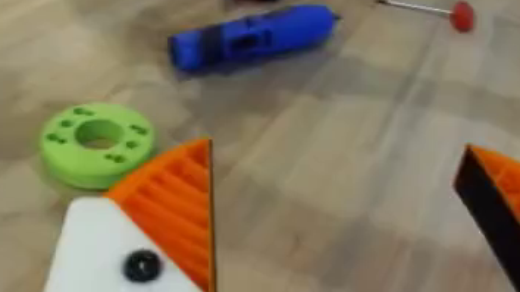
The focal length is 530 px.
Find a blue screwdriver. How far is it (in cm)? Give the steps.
Location: (241, 40)
Edge pixels: (249, 16), (259, 58)
Size in the image = sqrt((259 - 249)^2 + (58 - 16)^2) = 43 px
Physical size ≈ 4.4 cm
Depth = focal length * physical size / size in the image = 530 * 4.4 / 43 = 54.2 cm
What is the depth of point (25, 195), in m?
0.386
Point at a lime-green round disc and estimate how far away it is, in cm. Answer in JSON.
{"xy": [99, 135], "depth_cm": 43.9}
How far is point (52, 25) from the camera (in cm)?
59.0
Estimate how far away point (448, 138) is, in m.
0.497
